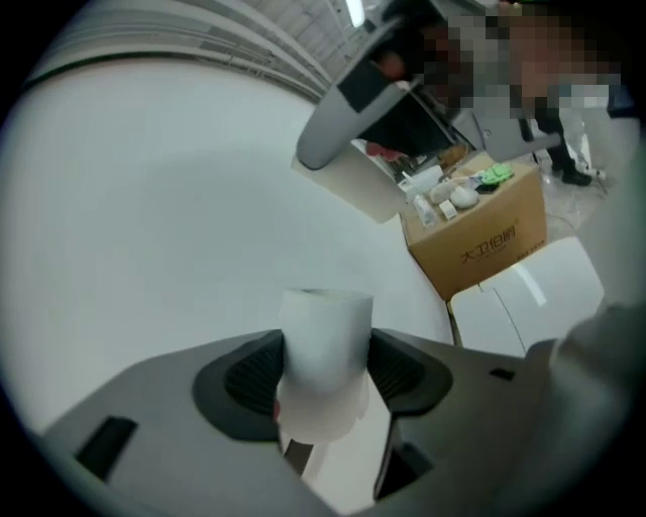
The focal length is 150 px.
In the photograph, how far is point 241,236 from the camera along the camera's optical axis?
0.607ft

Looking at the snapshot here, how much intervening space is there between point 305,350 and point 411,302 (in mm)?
430

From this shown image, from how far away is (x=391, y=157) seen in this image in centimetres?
11.7

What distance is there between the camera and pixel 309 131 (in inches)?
2.97

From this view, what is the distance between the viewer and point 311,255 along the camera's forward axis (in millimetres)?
249

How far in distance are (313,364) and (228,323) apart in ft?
0.36

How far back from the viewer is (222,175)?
202 millimetres

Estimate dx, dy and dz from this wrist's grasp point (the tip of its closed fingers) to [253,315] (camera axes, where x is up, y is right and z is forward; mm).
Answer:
(-11, -85, 43)

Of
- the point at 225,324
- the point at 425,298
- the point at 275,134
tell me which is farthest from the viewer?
the point at 425,298

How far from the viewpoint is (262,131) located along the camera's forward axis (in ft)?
1.11

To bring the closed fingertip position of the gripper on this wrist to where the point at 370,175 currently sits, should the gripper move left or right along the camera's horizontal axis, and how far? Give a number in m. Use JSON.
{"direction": "right", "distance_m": 0.027}

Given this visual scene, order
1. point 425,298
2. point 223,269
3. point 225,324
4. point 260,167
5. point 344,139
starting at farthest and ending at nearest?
point 425,298 > point 260,167 > point 223,269 > point 225,324 > point 344,139

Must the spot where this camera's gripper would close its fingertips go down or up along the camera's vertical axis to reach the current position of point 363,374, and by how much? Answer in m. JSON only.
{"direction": "down", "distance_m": 0.020}

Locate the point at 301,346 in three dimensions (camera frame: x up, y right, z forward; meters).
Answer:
(-0.049, -0.012, 0.075)

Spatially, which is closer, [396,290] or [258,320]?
[258,320]

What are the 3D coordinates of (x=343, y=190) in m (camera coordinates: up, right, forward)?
(0.053, 0.016, 0.114)

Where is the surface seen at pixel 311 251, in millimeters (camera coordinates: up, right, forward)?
(9, -21, 253)

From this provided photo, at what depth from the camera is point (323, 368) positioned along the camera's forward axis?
0.234ft

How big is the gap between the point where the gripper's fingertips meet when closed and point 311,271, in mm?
132

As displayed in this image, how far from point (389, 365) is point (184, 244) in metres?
0.21

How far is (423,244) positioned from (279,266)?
1.812 feet

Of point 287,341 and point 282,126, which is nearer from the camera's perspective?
point 287,341

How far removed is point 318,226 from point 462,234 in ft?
1.86

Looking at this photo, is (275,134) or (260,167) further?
(275,134)

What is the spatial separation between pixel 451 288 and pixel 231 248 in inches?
32.39

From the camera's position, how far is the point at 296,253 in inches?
9.10

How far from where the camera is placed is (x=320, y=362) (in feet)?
0.23
